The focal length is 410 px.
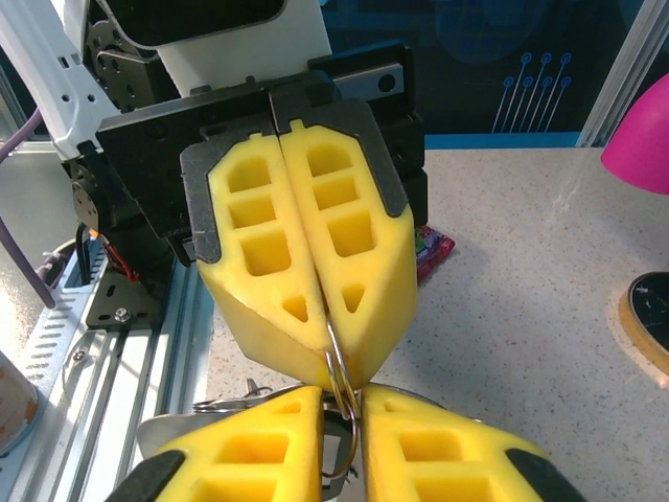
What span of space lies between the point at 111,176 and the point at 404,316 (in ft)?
1.098

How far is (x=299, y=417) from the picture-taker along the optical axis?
0.246 feet

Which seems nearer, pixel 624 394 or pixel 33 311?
pixel 624 394

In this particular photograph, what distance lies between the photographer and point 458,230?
1.757 feet

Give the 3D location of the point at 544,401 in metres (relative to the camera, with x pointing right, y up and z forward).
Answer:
(0.185, -0.129, 0.360)

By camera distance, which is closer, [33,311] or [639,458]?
[639,458]

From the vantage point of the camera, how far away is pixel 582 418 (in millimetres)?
350

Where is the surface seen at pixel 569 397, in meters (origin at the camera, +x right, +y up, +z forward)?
(0.209, -0.128, 0.364)

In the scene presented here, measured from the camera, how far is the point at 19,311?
40.4cm

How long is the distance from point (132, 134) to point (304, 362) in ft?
0.277

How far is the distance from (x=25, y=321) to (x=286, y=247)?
423 millimetres

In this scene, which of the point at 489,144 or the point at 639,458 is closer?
the point at 639,458

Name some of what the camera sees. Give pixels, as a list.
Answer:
- ring [337, 361]

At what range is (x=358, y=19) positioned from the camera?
0.611 m

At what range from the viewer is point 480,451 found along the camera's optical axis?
6.3cm

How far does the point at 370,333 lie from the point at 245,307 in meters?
0.027

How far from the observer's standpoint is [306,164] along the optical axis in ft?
0.335

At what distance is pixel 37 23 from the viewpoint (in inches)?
11.85
